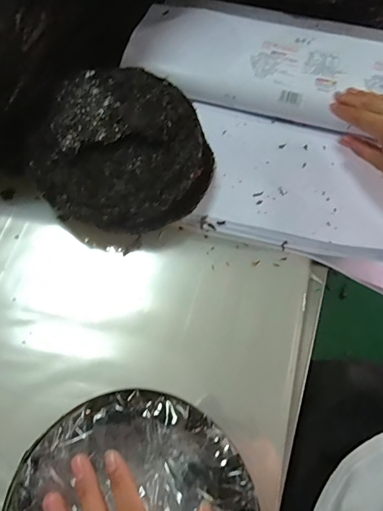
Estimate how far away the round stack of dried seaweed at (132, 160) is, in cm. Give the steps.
Edges: (28, 152), (212, 152)
Physical size ≈ 22.6 cm
Apparent size = 212 - 28 = 184 px
Focal length ≈ 400 px
Depth = focal length * physical size / apparent size = 400 * 22.6 / 184 = 49.1 cm
